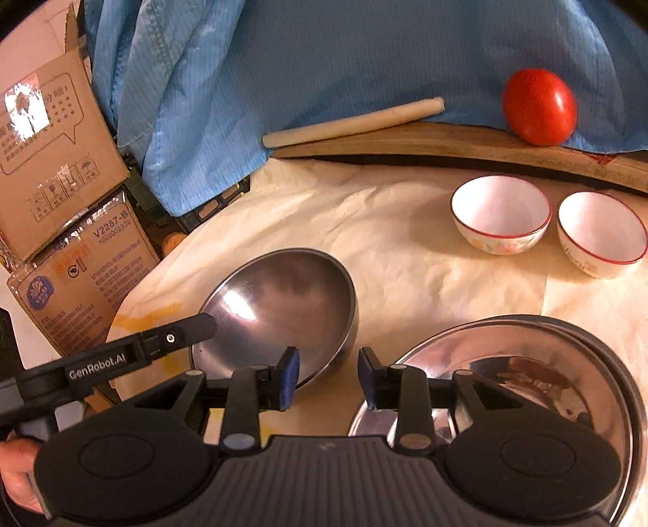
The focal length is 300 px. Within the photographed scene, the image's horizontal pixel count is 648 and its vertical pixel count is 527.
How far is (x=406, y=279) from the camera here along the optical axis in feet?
0.777

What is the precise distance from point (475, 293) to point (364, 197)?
0.182 m

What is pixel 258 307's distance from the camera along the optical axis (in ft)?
0.669

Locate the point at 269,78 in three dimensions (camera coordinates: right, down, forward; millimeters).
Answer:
(-71, -255, 312)

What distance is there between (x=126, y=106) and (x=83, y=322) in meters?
0.271

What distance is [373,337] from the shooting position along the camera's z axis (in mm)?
212

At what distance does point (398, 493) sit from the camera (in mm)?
41

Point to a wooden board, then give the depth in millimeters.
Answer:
(466, 142), 231 millimeters

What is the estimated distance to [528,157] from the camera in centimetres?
19.5

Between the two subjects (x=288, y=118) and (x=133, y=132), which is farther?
(x=288, y=118)

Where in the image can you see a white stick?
[352, 122]

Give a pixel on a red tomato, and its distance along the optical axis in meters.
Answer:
[541, 106], 0.159 meters

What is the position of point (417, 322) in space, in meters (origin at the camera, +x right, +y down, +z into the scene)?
(0.065, 0.030, 0.206)

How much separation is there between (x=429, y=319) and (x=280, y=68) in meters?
0.332

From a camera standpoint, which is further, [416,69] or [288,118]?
[288,118]

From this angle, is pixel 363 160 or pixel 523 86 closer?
pixel 523 86

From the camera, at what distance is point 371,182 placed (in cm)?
34.5

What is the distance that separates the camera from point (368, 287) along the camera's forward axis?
0.805 feet

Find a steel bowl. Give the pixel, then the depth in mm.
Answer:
[280,312], 201 mm

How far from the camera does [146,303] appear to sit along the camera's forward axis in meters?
0.308

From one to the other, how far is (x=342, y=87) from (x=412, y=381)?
346 millimetres
